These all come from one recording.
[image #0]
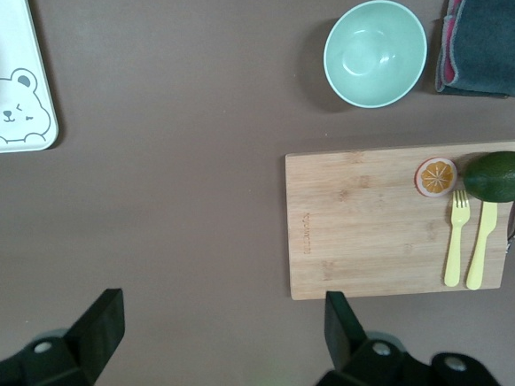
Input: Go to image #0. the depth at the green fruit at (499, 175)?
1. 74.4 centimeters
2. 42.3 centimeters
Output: 2
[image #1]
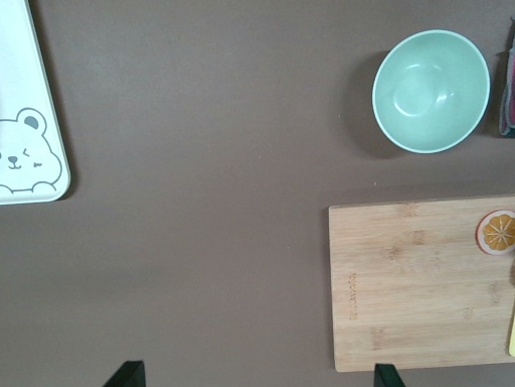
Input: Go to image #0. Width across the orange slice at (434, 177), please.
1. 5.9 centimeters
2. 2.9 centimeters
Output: 1
